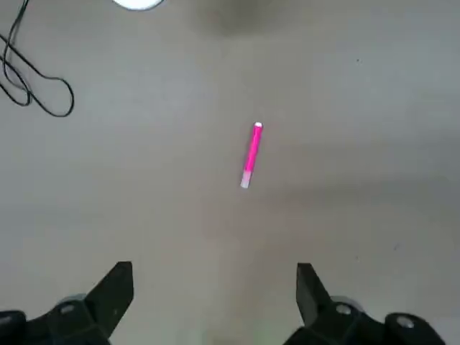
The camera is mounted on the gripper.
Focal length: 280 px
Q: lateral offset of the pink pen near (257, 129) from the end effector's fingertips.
53 mm to the right

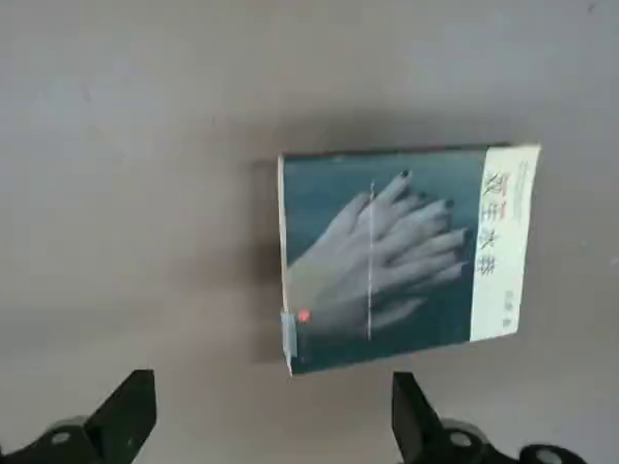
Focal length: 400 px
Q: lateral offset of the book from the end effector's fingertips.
86 mm to the right

